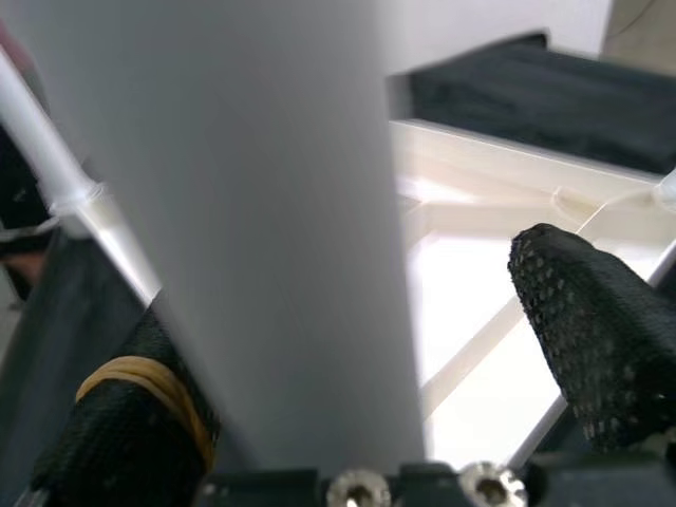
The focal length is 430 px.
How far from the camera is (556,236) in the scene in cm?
8.7

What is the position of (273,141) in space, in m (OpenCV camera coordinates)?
(-0.009, -0.015, 0.058)

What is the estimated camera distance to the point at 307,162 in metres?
0.060

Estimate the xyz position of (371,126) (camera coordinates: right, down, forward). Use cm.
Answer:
(0.4, -1.8, 6.4)

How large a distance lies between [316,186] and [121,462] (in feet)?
0.151

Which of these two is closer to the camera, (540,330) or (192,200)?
(192,200)

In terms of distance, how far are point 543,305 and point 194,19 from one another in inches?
2.99

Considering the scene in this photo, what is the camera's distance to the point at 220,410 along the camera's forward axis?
0.070m

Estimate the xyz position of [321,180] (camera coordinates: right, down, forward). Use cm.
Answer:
(-0.3, -1.0, 6.2)

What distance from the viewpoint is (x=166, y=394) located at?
0.062 metres

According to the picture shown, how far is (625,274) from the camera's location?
73 millimetres

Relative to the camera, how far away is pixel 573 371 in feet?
0.239

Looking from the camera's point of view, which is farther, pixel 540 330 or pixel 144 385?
pixel 540 330

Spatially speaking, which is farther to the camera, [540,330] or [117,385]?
[540,330]

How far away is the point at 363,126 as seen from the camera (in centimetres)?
6.3

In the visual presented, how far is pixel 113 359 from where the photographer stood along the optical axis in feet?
0.215

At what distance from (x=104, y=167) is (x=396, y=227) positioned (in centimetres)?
4.6

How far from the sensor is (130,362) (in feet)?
0.207

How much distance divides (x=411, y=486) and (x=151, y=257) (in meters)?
0.050
